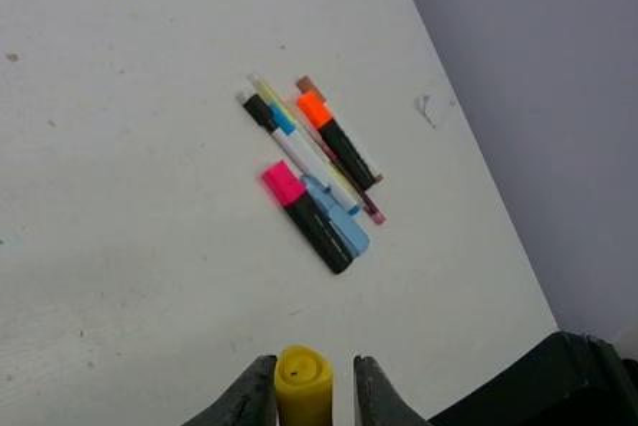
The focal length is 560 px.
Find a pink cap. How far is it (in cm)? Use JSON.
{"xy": [279, 176], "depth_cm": 45.5}
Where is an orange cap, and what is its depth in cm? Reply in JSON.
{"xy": [311, 104], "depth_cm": 50.9}
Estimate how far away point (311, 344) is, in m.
0.437
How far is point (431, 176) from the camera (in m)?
0.632
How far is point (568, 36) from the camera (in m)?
0.686
